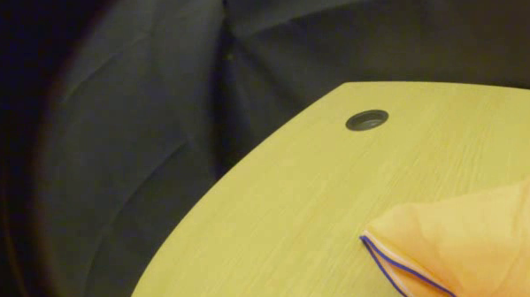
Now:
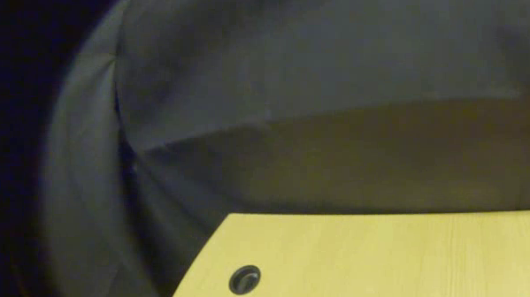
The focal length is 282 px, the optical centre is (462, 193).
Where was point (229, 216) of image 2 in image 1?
[343, 85]
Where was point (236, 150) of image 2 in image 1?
[390, 11]
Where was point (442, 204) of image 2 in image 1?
out of view
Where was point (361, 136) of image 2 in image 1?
out of view
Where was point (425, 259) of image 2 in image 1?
out of view
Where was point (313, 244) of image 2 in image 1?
[449, 101]
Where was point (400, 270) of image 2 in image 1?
out of view
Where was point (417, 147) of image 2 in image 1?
out of view
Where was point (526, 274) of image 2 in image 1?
out of view
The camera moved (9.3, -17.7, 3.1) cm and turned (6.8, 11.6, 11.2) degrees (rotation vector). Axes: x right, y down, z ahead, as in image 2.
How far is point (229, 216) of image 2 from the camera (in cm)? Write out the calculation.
Match in image 1: (343, 85)
Lens distortion: too large to triangulate
Depth ~ 42.0 cm
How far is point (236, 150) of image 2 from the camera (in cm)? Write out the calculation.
Match in image 1: (390, 11)
Lens distortion: too large to triangulate
Depth ~ 31.7 cm
